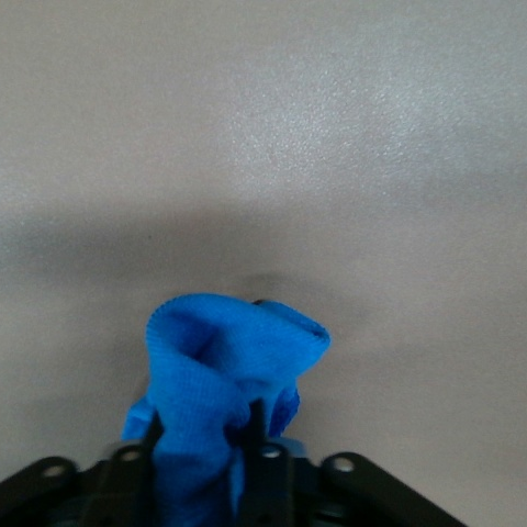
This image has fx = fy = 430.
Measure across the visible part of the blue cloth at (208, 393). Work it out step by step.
True span ≈ 6.2 cm
Edge pixels: (156, 503), (252, 304)
Span in pixels = √((252 − 156)² + (503 − 304)²) = 221 px
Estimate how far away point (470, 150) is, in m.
0.144
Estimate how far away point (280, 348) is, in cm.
13.6
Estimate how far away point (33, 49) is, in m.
0.138
